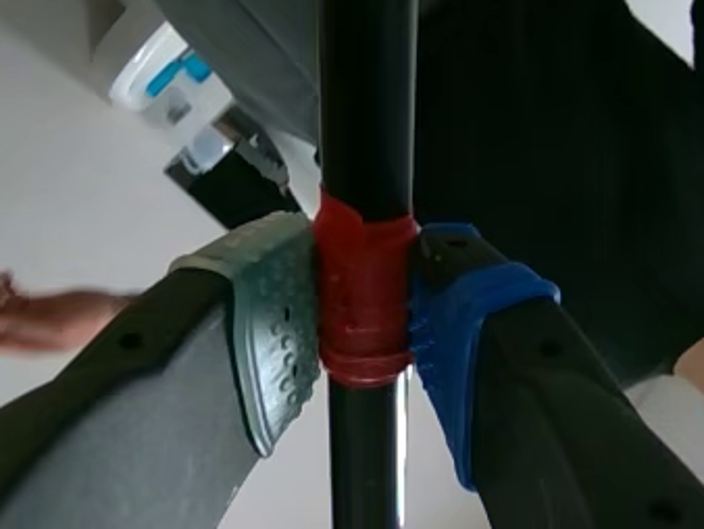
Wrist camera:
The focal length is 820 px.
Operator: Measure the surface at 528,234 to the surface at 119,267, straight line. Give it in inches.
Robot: 75.7
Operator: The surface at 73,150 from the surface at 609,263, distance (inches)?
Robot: 75.7
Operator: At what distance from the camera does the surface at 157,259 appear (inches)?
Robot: 99.5
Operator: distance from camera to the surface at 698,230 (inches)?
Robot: 28.8
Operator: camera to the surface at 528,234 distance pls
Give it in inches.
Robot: 30.6
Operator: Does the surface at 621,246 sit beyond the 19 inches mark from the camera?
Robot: yes
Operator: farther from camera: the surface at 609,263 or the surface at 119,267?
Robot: surface at 119,267
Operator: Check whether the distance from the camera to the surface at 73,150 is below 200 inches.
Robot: yes
